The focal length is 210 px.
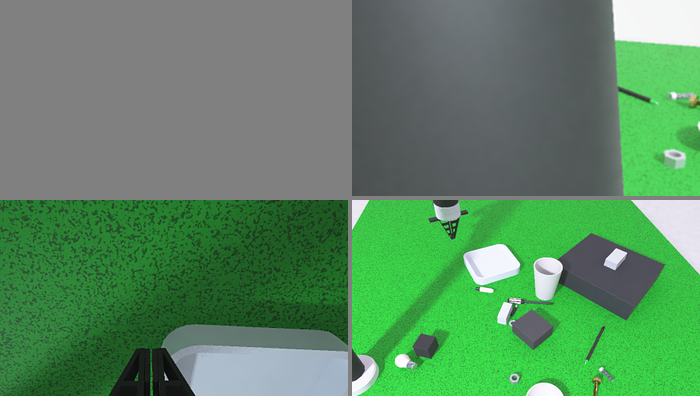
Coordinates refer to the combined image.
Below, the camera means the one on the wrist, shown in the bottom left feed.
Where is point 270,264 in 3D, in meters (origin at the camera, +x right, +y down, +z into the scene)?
(0.065, -0.023, 0.150)

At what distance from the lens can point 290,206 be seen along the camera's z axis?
13.3 centimetres

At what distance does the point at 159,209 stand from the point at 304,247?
0.325 ft

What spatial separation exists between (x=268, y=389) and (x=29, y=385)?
0.732 ft

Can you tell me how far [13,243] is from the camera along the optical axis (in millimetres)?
123

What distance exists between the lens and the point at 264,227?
0.138 m

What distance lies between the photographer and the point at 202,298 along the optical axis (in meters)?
0.157

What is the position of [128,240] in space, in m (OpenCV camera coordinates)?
(-0.030, -0.037, 0.131)

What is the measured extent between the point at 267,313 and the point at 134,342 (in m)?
0.107

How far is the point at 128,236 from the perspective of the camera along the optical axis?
0.130 m

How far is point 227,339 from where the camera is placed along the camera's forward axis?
156 millimetres

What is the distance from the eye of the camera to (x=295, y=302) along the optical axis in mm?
167

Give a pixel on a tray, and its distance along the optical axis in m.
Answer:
[263, 377], 0.199 m

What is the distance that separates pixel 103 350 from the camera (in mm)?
172
